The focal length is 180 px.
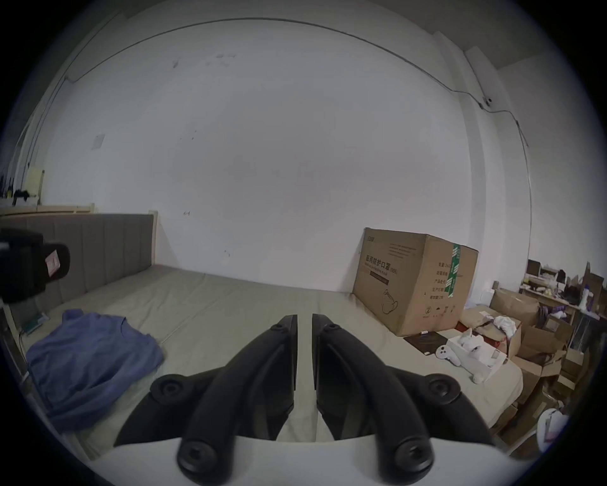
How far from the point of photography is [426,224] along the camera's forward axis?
1.32 metres

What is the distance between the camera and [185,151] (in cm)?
98.2

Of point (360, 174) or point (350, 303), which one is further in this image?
point (360, 174)

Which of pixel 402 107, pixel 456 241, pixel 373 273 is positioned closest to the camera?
pixel 373 273

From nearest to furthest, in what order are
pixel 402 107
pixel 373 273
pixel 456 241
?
pixel 373 273, pixel 402 107, pixel 456 241

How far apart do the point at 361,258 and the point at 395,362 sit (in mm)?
807

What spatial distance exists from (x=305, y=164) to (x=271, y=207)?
370 millimetres

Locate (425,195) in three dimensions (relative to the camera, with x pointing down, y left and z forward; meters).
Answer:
(-0.414, -1.052, 1.289)

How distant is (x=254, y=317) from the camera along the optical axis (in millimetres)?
704

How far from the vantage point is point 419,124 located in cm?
119.6

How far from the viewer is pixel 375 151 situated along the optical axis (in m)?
1.18

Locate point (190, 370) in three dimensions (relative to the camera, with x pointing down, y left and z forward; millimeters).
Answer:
(335, 297, 334)

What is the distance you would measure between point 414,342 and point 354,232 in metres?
0.81

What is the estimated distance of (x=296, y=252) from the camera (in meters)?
1.19

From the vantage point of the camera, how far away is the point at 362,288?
1.16 meters

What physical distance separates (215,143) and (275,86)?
64.1cm

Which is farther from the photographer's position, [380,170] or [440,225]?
[440,225]

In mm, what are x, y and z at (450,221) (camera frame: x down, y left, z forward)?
(-214, -1454, 1377)

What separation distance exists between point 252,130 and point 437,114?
1862 mm

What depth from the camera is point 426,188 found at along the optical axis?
1282 millimetres

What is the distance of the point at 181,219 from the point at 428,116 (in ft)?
7.71

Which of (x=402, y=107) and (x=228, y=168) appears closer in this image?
(x=228, y=168)

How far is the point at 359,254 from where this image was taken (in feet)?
4.15
